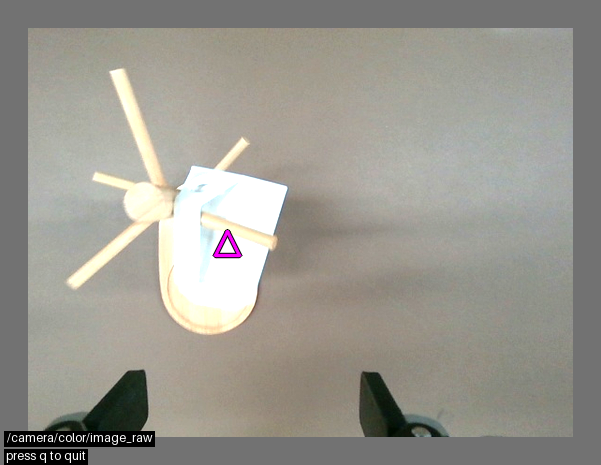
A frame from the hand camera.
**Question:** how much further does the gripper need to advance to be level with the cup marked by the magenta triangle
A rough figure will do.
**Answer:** 11 cm

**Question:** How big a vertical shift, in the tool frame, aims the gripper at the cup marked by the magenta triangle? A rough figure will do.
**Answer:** Up by 6 cm

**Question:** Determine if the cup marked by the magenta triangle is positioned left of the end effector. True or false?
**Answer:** True

